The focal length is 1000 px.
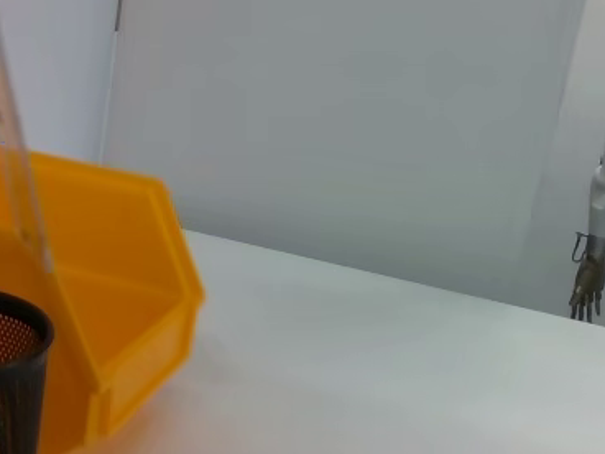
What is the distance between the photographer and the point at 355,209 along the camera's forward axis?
0.926 metres

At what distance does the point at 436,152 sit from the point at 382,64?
0.302 ft

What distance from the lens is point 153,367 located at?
506 mm

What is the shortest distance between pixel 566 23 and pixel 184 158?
0.364 metres

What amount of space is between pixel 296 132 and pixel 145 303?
0.394 meters

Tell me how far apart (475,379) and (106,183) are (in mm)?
286

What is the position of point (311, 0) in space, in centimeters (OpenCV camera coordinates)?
(0.8, -20.1, 88.8)

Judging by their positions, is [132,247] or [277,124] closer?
[132,247]

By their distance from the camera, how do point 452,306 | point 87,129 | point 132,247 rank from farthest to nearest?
point 87,129 → point 452,306 → point 132,247

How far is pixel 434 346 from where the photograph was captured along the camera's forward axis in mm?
720

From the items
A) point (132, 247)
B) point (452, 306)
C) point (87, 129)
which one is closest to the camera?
point (132, 247)

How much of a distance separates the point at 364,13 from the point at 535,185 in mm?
215

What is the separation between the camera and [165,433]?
530 millimetres

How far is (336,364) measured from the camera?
657 mm

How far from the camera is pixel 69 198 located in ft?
1.821

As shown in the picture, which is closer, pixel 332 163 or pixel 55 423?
pixel 55 423

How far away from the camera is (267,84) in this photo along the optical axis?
0.913 metres

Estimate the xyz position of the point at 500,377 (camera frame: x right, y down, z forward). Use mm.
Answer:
(135, 103, 684)

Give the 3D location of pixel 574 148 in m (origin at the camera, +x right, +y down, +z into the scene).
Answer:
(0.745, -0.214, 2.747)

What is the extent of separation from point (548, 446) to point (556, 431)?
2.3cm

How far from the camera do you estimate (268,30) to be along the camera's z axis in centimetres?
90.2

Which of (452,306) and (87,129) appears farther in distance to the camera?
(87,129)

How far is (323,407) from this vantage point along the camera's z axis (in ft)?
1.946
